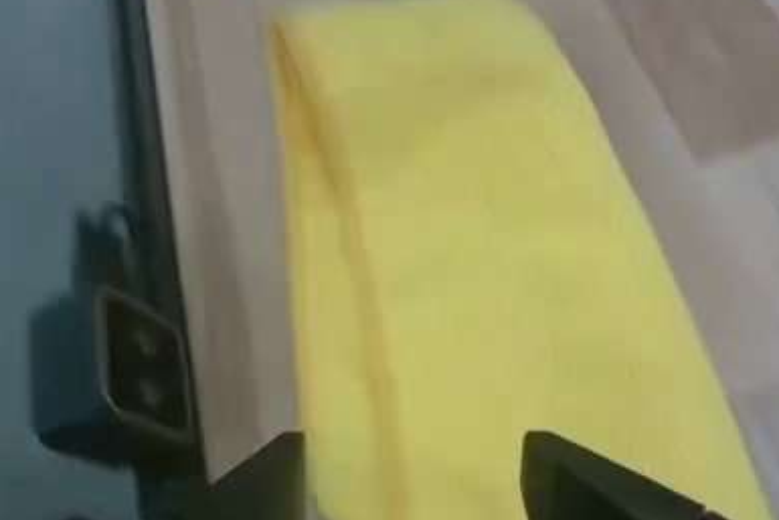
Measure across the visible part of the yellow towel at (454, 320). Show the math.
Real span: about 11.7 cm
Edge pixels: (300, 386), (652, 237)
Span in the image = sqrt((652 - 300)^2 + (386 - 237)^2) = 382 px
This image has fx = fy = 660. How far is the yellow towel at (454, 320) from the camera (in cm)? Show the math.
Distance = focal length * real span / span in the image = 660 * 11.7 / 382 = 20.2 cm
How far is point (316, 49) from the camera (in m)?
0.240
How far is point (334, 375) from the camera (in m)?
0.209
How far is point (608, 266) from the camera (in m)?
0.193
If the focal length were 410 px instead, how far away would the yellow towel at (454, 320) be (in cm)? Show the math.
Distance = focal length * real span / span in the image = 410 * 11.7 / 382 = 12.6 cm
